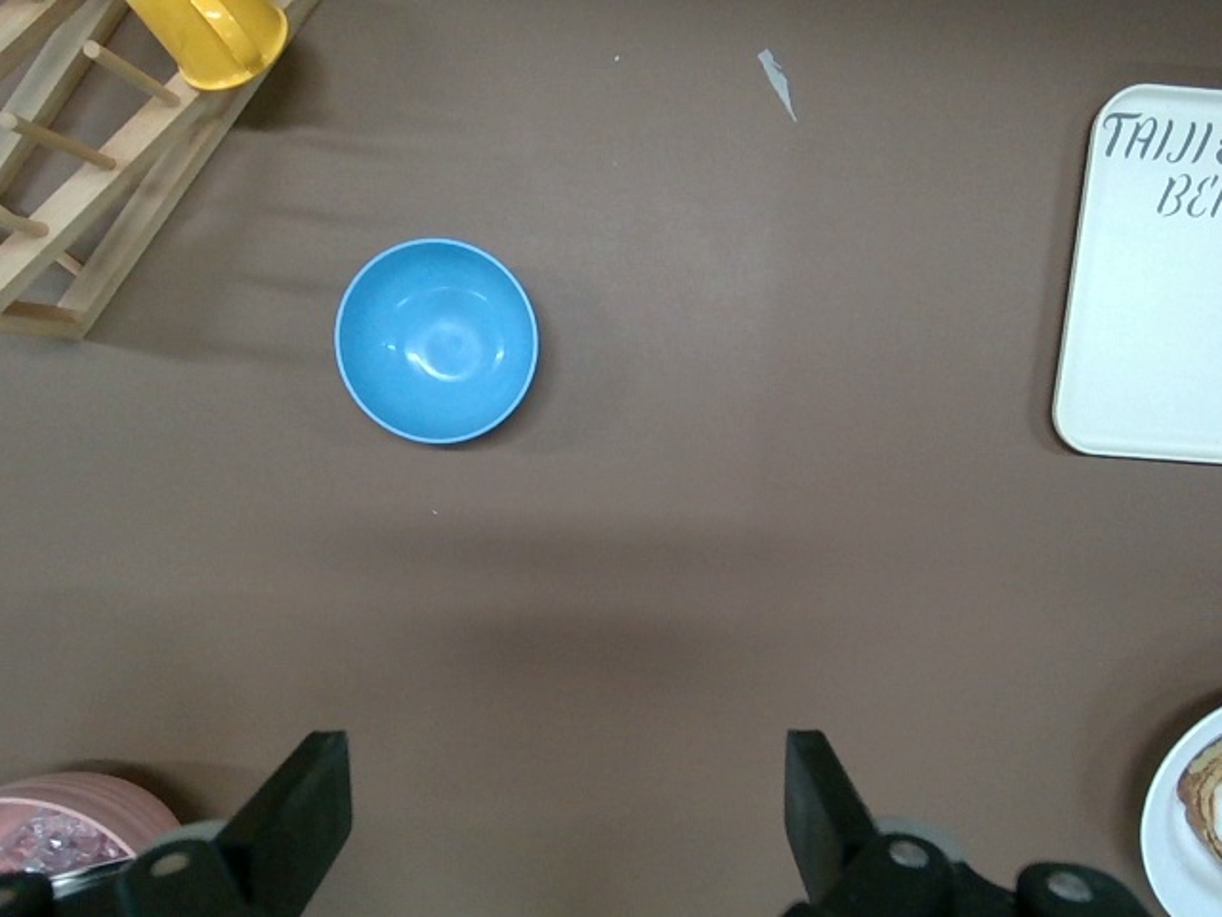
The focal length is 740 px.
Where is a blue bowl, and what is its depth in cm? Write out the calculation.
Location: (438, 342)
Opposite edges: (437, 239), (437, 444)
Size in the image = 444 - 239 = 205 px
Actual size ≈ 13.6 cm
Depth = focal length · actual size / size in the image = 740 · 13.6 / 205 = 49.1 cm
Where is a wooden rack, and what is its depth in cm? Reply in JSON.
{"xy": [94, 153], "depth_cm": 44.2}
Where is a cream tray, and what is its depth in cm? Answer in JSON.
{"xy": [1154, 287], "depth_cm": 54.6}
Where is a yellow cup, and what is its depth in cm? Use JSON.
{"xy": [210, 37], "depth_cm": 42.6}
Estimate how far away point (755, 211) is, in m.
0.535
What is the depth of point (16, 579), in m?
0.557
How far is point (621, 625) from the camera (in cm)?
56.9
